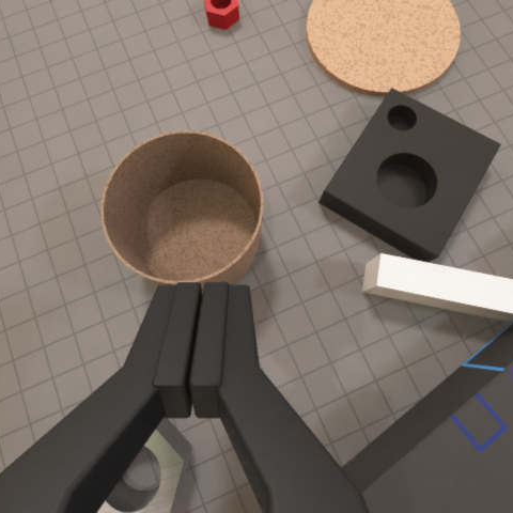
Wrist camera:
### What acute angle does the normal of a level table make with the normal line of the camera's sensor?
13°.

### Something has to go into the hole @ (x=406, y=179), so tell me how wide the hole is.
2.9 centimetres.

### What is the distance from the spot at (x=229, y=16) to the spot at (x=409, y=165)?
13.6 centimetres.

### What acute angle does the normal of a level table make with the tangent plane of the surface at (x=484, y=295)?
90°.

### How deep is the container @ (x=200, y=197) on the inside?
4.1 centimetres.

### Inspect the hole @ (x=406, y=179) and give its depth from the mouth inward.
1.2 centimetres.

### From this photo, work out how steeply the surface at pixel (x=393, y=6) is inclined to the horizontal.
0°.

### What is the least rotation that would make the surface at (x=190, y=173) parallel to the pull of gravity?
3°.

